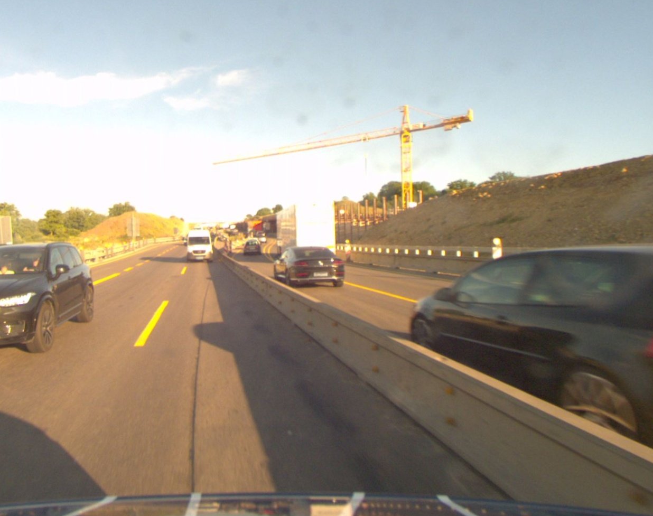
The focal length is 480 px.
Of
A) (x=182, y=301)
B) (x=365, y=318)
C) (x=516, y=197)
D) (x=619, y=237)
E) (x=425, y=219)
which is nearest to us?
(x=365, y=318)

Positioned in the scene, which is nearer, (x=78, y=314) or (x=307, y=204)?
(x=78, y=314)

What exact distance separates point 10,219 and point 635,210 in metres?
28.5

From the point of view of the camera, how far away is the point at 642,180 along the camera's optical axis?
26.4 m

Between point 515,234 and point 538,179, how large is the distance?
8.09 meters

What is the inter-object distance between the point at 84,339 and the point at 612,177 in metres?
27.6

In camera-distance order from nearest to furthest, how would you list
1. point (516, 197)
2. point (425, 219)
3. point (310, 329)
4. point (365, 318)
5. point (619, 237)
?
point (310, 329), point (365, 318), point (619, 237), point (516, 197), point (425, 219)

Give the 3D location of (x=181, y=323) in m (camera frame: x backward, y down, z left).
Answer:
(-10.05, 1.44, 3.21)

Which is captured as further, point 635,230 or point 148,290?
point 635,230

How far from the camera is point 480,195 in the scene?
3810cm

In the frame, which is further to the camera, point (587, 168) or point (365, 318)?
point (587, 168)

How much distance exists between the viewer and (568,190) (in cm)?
3028

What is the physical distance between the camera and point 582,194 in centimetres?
2866

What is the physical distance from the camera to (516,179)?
3773 centimetres

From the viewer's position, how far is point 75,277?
8.77 metres

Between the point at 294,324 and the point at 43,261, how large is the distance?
4.77 meters

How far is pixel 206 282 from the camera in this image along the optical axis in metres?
19.7

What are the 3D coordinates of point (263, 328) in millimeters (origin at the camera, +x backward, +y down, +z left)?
(-9441, 1384, 1334)

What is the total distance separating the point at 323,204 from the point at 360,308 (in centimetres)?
1938

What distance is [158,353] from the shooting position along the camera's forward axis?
23.7ft

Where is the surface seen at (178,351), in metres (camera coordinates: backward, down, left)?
(-7.41, 1.51, 2.42)

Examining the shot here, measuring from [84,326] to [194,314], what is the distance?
2.85m

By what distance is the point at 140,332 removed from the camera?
8900 millimetres
